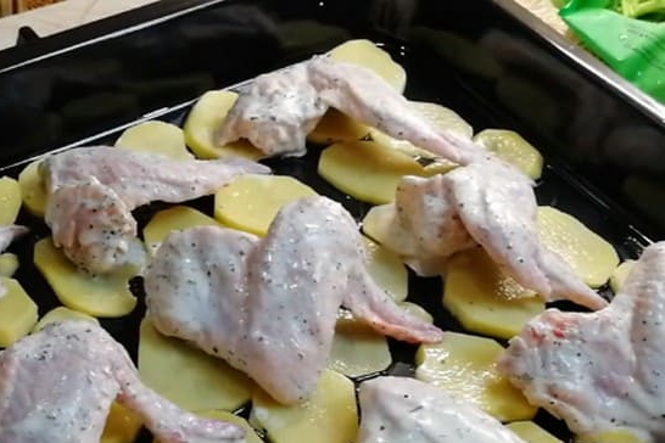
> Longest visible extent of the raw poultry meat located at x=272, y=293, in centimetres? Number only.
14.4
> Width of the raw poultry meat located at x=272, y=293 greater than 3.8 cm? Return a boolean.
true
